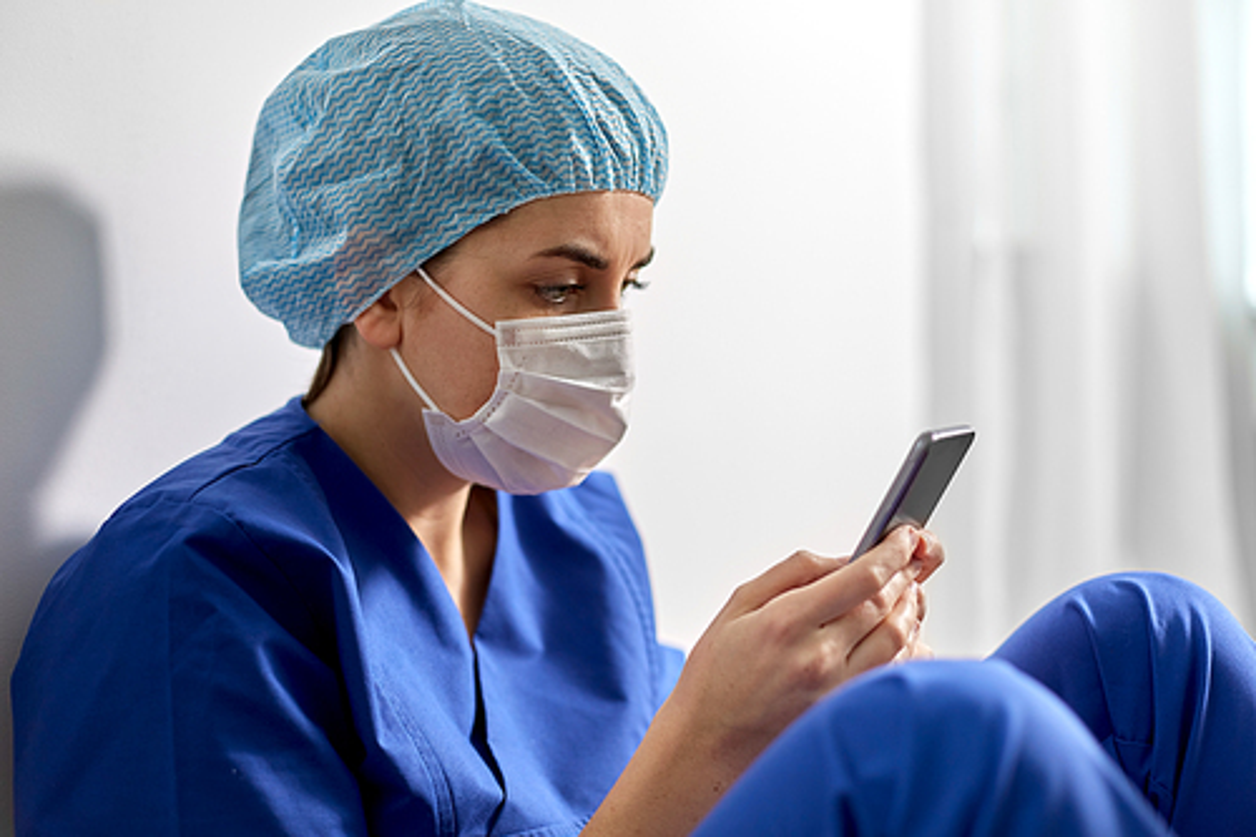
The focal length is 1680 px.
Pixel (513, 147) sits 88.7 cm from the camera.
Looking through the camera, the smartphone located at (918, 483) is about 82.9 cm away.
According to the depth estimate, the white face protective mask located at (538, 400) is 91.8 cm from the camera.
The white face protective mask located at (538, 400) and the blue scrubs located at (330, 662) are 18.0 cm apart.
